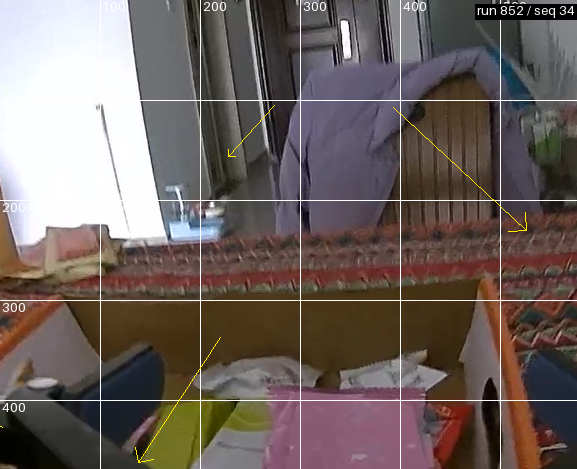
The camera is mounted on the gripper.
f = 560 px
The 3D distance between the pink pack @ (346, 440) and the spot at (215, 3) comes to 4.13 meters.
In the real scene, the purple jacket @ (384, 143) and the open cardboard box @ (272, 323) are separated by 0.84 meters, point to point.
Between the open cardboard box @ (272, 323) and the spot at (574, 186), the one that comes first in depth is the open cardboard box @ (272, 323).
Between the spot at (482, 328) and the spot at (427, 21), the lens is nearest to the spot at (482, 328).
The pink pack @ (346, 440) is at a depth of 0.21 meters.
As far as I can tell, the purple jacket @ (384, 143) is 1.16 meters from the camera.
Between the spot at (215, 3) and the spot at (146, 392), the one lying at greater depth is the spot at (215, 3).
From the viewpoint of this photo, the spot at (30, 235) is 3.10 meters away.
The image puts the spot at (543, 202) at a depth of 1.93 meters.
